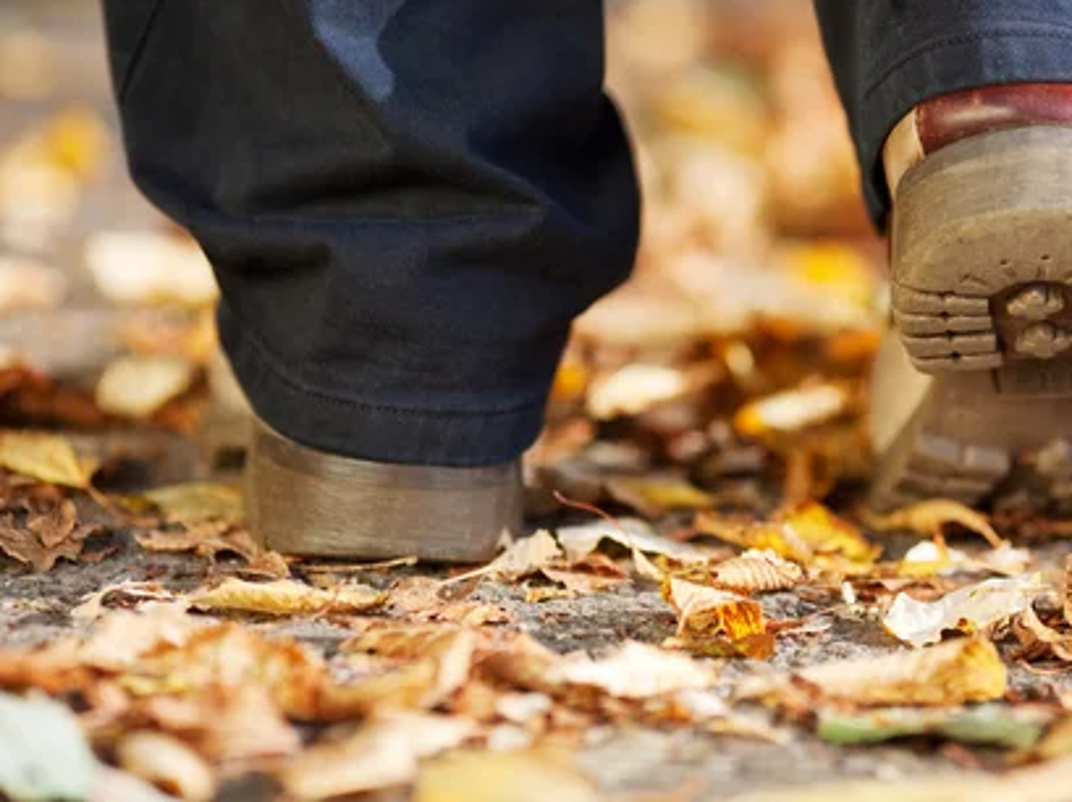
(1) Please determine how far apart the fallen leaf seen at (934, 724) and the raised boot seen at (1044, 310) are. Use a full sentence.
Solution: In the real scene, the fallen leaf seen at (934, 724) and the raised boot seen at (1044, 310) are separated by 148 millimetres, point to point.
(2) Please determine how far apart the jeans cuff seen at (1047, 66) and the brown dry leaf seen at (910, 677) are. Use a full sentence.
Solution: In the real scene, the jeans cuff seen at (1047, 66) and the brown dry leaf seen at (910, 677) are separated by 186 millimetres, point to point.
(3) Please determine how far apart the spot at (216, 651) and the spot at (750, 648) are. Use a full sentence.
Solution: In the real scene, the spot at (216, 651) and the spot at (750, 648) are separated by 154 millimetres, point to point.
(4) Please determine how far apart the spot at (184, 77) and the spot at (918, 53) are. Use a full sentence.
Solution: In the real scene, the spot at (184, 77) and the spot at (918, 53) are separated by 249 millimetres, point to point.
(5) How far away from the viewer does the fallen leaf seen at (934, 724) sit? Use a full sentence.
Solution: The distance between the lens and the fallen leaf seen at (934, 724) is 764 millimetres.
